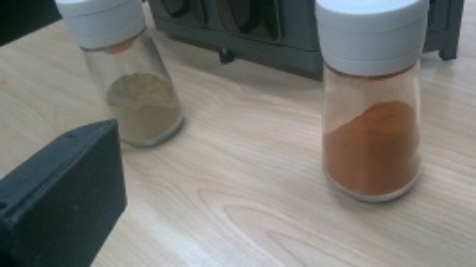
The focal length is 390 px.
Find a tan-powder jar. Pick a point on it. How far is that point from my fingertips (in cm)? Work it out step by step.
Where the fingertips would meet: pixel (299, 131), depth ≈ 11.2 cm
Tan-powder jar: pixel (121, 58), depth ≈ 30.8 cm
Forward = object depth - fingertip depth = 30.8 - 11.2 = 19.6 cm
Right of the fingertips ≈ -12.5 cm
Down from the fingertips ≈ -4.6 cm
Straight-line distance = √(forward² + right² + down²) = √(19.6² + (-12.5)² + (-4.6)²) = 23.7 cm
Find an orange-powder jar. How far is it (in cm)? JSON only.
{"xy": [372, 85], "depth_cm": 21.4}
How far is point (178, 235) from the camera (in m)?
0.268
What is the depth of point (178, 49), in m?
0.513
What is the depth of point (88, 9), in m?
0.279
